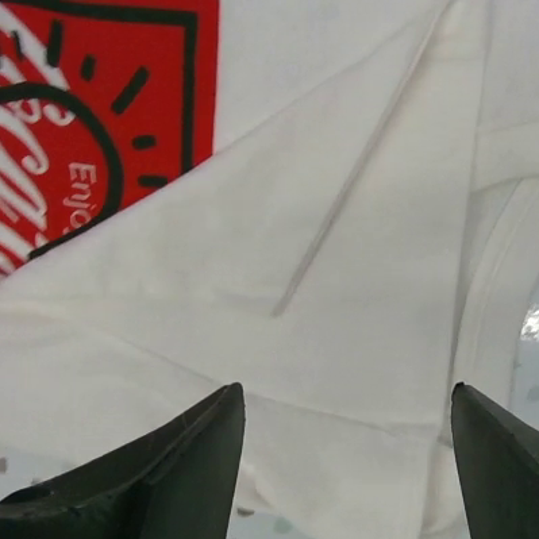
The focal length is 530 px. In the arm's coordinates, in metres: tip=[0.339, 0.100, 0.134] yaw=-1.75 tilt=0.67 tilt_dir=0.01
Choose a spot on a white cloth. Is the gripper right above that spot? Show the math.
White cloth: pixel (62, 358)
Going straight down, the gripper lands at: (384, 315)
Error right in the image ~ -0.177 m
Error up in the image ~ -0.029 m
Image right, in the arm's axes = (cos(yaw), sin(yaw)) = (cos(-1.75), sin(-1.75)) = (-0.178, -0.984)
Image up, in the arm's axes = (-sin(yaw), cos(yaw)) = (0.984, -0.178)
Move = error right * image right + error up * image up = -0.177 * (-0.178, -0.984) + (-0.029) * (0.984, -0.178) = (0.003, 0.179) m
Target = tip + move = (0.339, 0.100) + (0.003, 0.179) = (0.342, 0.279) m
Length of the move = sqrt(0.003**2 + 0.179**2) = 0.179 m
Lined up (within 0.02 m)? 0.179 >= 0.02, so no
